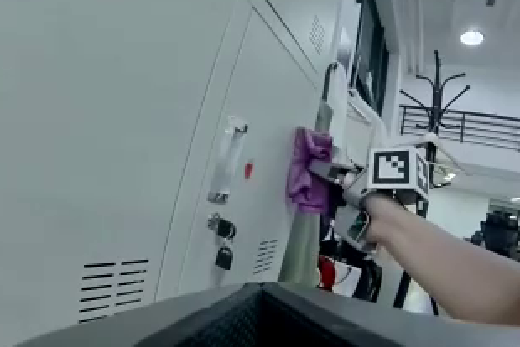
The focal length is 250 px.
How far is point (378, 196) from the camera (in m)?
0.348
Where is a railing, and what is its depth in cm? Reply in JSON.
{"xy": [472, 128], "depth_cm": 505.8}
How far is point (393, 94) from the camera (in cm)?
535.7
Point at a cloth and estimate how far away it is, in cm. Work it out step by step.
Position in the image: (309, 190)
Edge pixels: (307, 211), (312, 131)
Size in pixels = √((312 - 307)² + (211 - 131)²) = 80 px
Real size ≈ 14.7 cm
Depth = focal length · real size / size in pixels = 250 · 14.7 / 80 = 45.9 cm
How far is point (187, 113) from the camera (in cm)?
24.8
